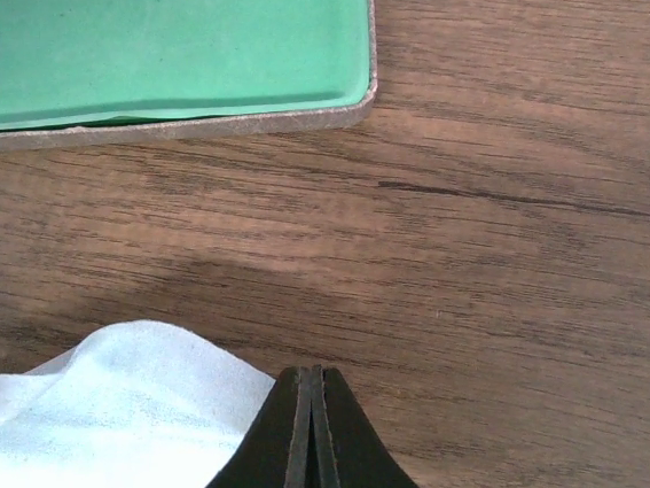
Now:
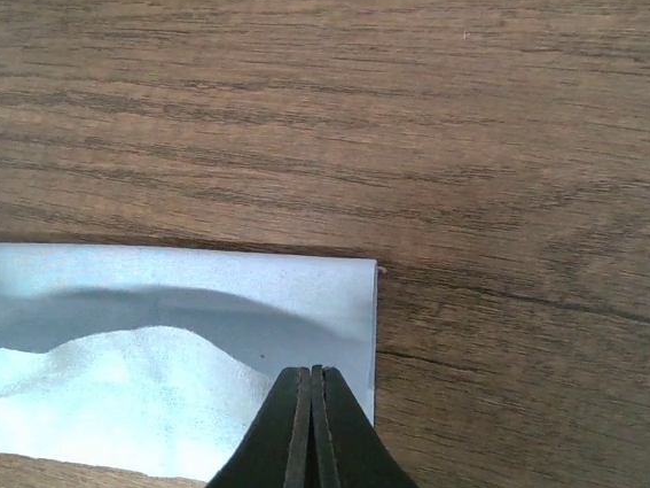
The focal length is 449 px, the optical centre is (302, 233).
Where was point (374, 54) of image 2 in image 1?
[353, 323]
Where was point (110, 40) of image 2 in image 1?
[85, 277]
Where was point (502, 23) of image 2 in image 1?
[471, 305]
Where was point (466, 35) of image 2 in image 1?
[438, 313]
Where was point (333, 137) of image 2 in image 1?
hidden
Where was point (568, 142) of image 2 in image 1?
[529, 425]
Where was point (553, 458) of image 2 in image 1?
out of view
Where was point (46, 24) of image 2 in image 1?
[15, 251]
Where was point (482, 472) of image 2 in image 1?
out of view
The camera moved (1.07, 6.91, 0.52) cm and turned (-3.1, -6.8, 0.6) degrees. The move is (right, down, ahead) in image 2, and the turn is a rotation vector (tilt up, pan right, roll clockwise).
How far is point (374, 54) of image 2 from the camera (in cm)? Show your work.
In image 1: (353, 323)
Lens distortion: small
Corrected for the turn = (353, 323) rotated by (3.1, 6.8, -0.6) degrees = (408, 299)
Disparity in y = 299 - 54 = 245 px
Pixels from centre = 299 - 233 = 66 px
Depth = (focal length * move down - pixels from centre * move ahead) / disparity = (449 * 6.91 - 66 * 0.52) / 245 = (3102.59 - 34.32) / 245 = 3068.27 / 245 = 12.5 cm
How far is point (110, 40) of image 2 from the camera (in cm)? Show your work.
In image 1: (85, 277)
Lens distortion: small
Corrected for the turn = (85, 277) rotated by (3.1, 6.8, -0.6) degrees = (148, 253)
Disparity in y = 253 - 40 = 213 px
Pixels from centre = 253 - 233 = 20 px
Depth = (focal length * move down - pixels from centre * move ahead) / disparity = (449 * 6.91 - 20 * 0.52) / 213 = (3102.59 - 10.4) / 213 = 3092.19 / 213 = 14.5 cm
